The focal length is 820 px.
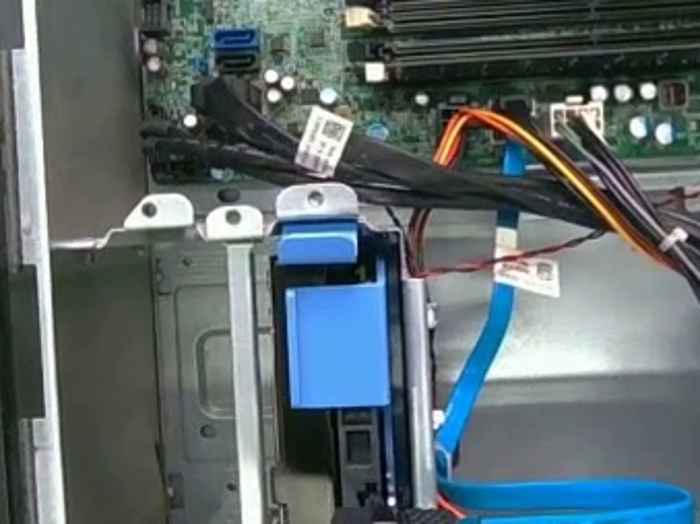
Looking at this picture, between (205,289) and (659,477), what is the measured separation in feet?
0.650

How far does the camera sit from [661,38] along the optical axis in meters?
0.300

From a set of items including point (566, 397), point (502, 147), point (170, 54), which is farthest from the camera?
point (566, 397)

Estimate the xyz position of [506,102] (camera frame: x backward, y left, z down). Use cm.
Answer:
(-28.7, -5.5, -5.6)

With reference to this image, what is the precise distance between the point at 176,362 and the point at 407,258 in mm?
173

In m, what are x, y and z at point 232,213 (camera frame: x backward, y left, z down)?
(-0.177, 0.026, -0.011)

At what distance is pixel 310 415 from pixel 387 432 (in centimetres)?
1.7

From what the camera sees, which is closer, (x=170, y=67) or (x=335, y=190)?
(x=335, y=190)

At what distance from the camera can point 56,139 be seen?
0.575 ft

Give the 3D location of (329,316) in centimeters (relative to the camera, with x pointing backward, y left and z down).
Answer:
(-17.6, 0.4, 1.2)

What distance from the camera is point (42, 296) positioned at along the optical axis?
169 mm

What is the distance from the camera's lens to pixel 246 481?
0.597 ft

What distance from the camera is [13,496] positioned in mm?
166

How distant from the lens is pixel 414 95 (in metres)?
0.309

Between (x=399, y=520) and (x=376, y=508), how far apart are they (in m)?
0.011

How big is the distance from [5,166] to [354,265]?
76 mm

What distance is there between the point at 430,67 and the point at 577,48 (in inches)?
2.12

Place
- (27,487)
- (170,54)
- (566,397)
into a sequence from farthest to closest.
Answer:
(566,397)
(170,54)
(27,487)

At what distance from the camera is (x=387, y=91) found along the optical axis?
31.1cm

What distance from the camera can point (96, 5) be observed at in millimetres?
251

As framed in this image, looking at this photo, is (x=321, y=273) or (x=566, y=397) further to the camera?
(x=566, y=397)

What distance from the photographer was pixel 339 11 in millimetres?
312

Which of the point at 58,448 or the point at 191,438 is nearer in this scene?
the point at 58,448
